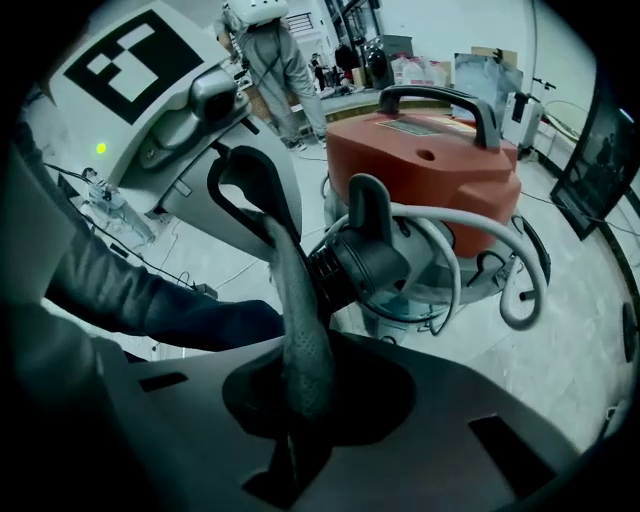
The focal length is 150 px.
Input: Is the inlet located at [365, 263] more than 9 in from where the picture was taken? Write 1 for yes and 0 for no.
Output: 0
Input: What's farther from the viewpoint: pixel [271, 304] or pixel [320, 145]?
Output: Pixel [320, 145]
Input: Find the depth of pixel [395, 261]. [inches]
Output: Approximately 4.2 in
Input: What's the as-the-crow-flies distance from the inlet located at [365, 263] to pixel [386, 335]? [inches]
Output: Approximately 12.9 in
